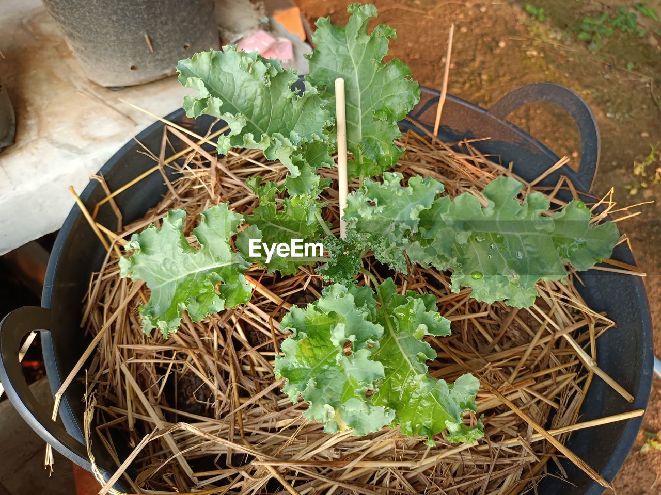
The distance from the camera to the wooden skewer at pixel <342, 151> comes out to 53.3 centimeters.
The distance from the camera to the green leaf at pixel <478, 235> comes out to 48.2 centimeters.
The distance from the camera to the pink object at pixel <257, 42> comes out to 84.9 centimeters.
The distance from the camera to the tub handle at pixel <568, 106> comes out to 59.9 centimeters.
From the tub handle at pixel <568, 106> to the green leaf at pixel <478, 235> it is 19.0 centimeters.
